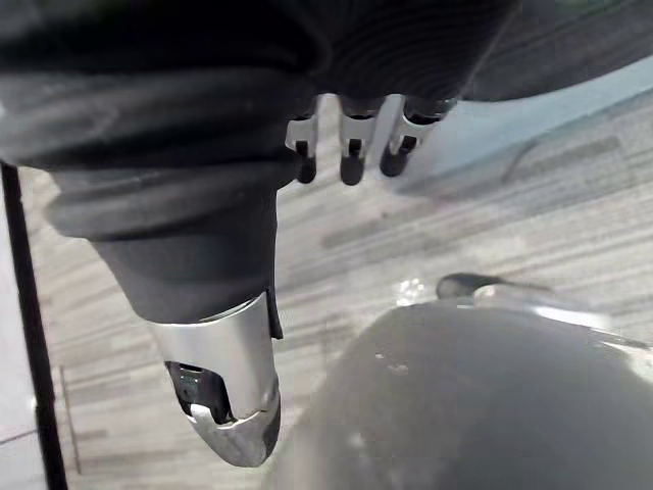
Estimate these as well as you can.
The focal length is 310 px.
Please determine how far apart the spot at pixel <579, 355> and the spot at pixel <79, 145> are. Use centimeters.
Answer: 22.5
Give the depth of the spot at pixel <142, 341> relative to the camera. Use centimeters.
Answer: 78.2
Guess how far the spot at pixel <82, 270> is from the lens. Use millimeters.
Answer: 883
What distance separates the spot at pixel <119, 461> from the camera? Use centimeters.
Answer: 78.5
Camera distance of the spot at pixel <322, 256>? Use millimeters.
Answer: 614
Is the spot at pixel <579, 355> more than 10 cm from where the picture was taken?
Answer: yes
